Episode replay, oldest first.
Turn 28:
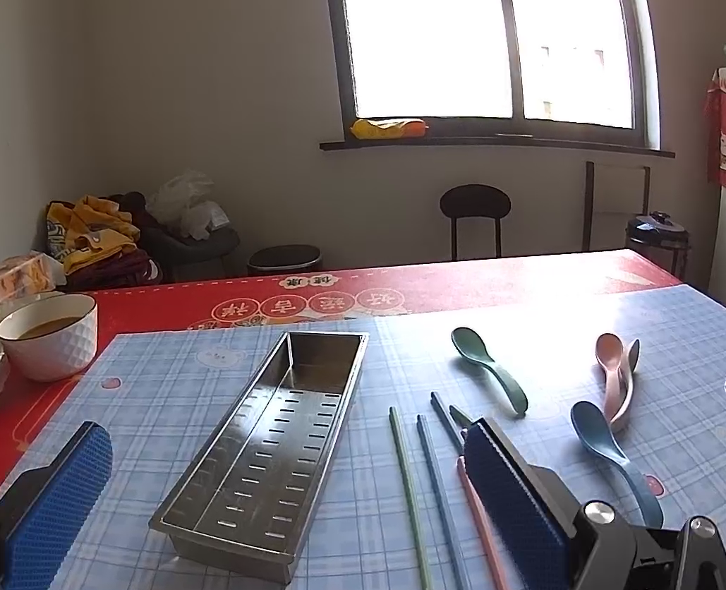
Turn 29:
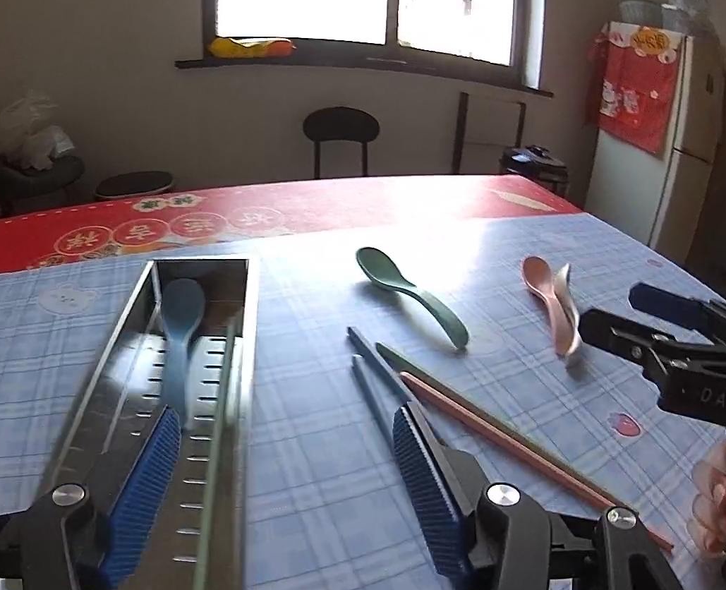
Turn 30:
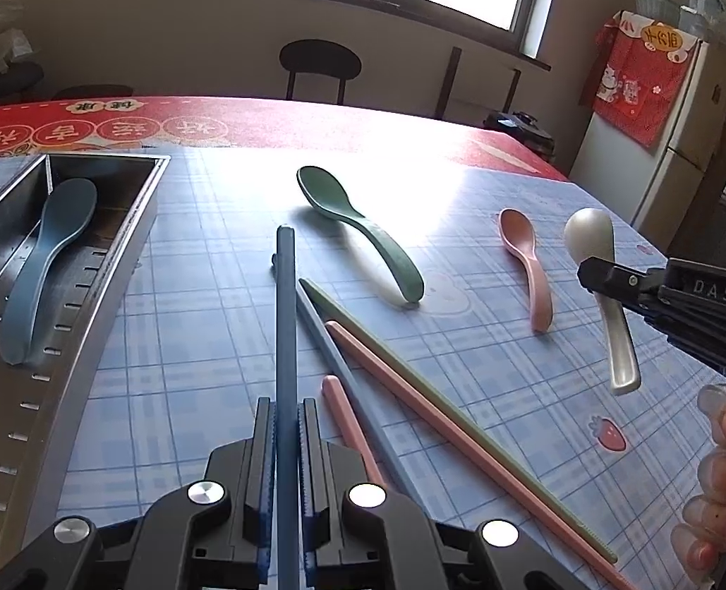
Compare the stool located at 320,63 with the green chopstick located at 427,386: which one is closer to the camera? green chopstick
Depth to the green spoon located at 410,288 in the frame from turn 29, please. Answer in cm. 37.5
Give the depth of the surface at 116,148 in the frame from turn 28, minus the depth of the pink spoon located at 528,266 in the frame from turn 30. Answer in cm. 94.6
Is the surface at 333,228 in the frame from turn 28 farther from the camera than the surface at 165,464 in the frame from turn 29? yes
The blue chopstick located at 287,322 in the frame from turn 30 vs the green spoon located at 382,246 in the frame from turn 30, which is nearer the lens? blue chopstick
